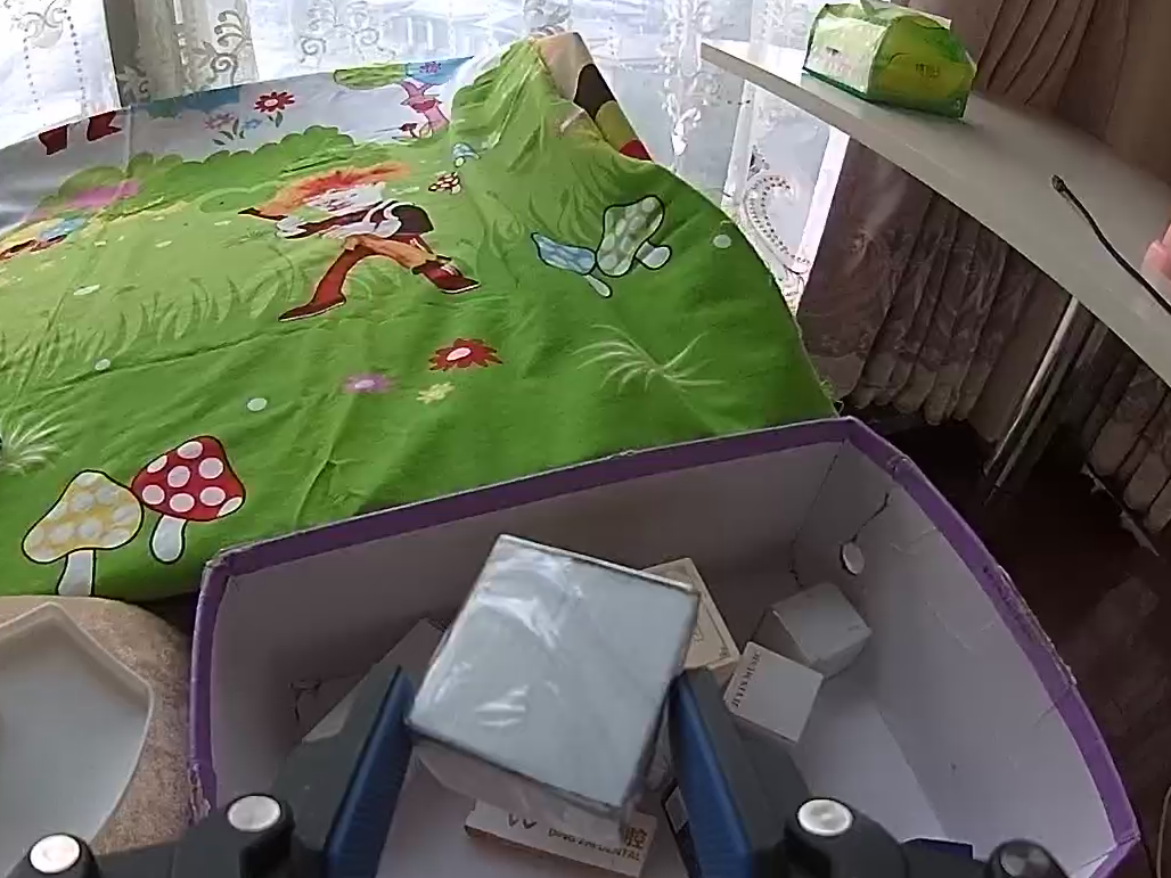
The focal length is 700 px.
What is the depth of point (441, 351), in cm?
35.7
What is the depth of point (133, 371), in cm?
34.3
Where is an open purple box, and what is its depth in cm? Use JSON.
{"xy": [1034, 655], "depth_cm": 23.2}
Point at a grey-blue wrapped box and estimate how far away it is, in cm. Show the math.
Position in the image: (550, 683)
Endpoints: (438, 645), (662, 721)
Size in pixels = sqrt((662 - 438)^2 + (721 - 645)^2) = 237 px
Real size ≈ 4.0 cm
Depth = focal length * real size / size in pixels = 700 * 4.0 / 237 = 11.8 cm
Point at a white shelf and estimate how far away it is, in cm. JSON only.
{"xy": [1091, 245], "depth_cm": 32.2}
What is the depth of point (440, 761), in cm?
11.1
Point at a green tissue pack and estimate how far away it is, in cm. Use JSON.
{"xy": [886, 57], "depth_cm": 44.1}
